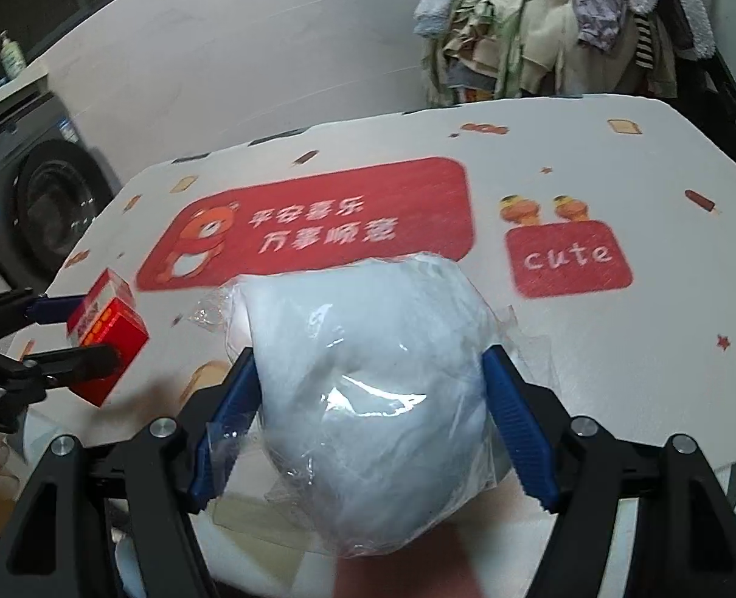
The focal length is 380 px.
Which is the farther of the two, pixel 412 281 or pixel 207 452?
pixel 412 281

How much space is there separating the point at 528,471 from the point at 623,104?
556 mm

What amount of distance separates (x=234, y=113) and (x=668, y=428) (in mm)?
1312

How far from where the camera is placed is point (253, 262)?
0.346 meters

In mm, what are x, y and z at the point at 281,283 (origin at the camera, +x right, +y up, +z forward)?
(-28, 5, 120)

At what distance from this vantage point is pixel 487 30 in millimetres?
609

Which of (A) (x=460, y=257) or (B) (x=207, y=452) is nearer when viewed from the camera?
(B) (x=207, y=452)

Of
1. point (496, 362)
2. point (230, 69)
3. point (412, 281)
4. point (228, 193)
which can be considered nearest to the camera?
point (496, 362)

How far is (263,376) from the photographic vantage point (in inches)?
4.04

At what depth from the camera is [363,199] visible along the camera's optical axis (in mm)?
372

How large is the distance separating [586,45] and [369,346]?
731mm

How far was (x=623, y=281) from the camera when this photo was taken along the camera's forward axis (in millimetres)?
224

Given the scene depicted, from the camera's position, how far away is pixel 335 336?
10.7 centimetres

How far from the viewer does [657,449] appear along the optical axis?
66mm

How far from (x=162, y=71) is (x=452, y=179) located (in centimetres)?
113.2

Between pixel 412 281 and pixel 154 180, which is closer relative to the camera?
pixel 412 281

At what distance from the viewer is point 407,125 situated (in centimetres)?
47.2

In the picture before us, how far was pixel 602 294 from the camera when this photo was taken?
224 mm

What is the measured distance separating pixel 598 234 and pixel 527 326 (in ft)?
0.365

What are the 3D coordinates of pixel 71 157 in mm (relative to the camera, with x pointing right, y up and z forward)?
(-1007, 440, 898)

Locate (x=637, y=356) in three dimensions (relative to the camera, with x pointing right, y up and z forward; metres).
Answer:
(0.166, -0.040, 0.187)

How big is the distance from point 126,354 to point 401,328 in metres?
0.150

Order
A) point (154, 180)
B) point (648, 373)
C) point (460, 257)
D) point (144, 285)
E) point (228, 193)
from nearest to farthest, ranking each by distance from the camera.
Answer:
point (648, 373) < point (460, 257) < point (144, 285) < point (228, 193) < point (154, 180)
